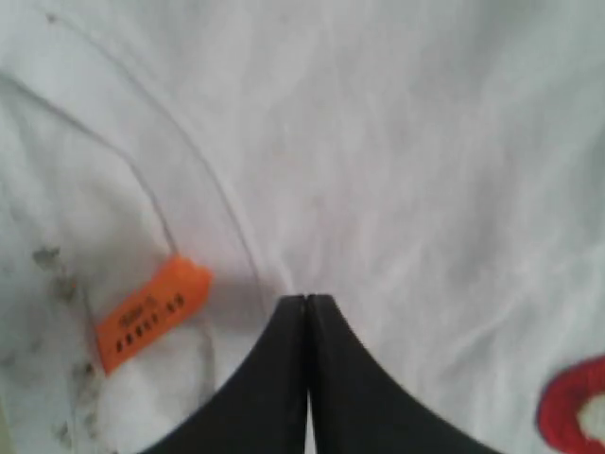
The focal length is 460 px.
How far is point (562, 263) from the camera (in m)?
0.12
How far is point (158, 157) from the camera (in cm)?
12.5
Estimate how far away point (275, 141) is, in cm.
12.1
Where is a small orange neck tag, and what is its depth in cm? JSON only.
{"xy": [175, 293], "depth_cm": 13.1}
